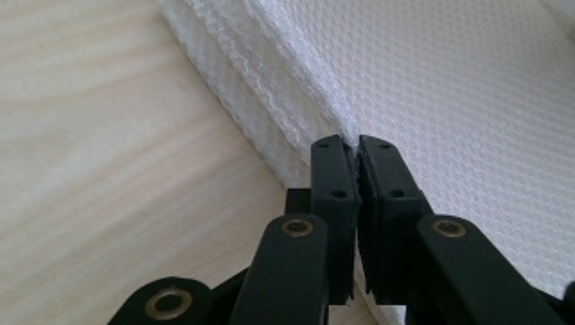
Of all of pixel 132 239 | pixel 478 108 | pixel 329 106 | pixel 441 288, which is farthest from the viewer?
pixel 478 108

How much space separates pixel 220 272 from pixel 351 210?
0.206 feet

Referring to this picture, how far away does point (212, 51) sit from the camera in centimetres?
12.2

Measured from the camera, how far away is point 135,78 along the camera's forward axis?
0.138m

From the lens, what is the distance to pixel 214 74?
12.3cm

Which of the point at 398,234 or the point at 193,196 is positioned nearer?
the point at 398,234

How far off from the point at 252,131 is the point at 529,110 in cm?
12.9

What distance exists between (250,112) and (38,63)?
0.071 metres

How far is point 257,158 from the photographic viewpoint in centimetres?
13.1

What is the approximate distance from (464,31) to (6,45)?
0.575 feet

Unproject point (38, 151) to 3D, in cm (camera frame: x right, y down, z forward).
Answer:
(-7.6, -0.3, 12.6)

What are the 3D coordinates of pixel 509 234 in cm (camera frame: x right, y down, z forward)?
(8.8, 2.8, 14.6)

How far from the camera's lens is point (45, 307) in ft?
0.378

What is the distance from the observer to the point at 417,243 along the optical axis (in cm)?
7.1

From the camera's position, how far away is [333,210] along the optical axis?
0.079m

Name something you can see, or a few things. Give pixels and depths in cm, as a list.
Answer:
- cloth (482, 88): 16.6 cm

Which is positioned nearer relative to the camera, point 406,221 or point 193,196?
point 406,221

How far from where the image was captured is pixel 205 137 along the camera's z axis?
0.134 meters
